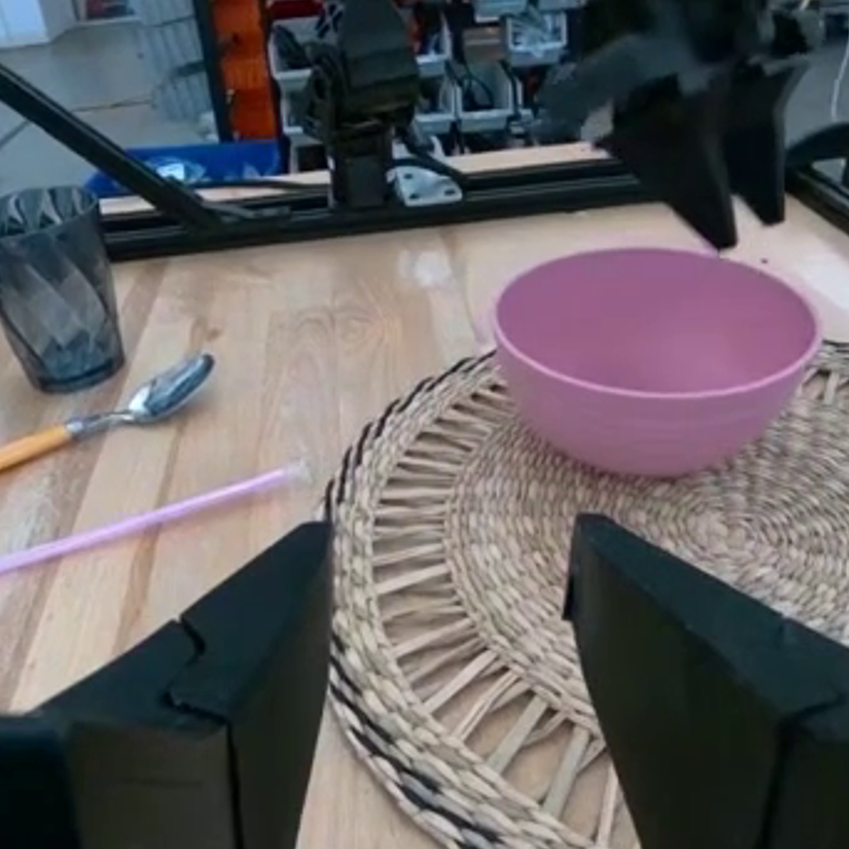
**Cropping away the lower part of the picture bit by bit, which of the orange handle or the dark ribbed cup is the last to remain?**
the dark ribbed cup

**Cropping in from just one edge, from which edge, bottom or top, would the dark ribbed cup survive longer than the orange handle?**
bottom

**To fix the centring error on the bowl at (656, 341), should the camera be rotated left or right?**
right

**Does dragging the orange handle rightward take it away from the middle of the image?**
no

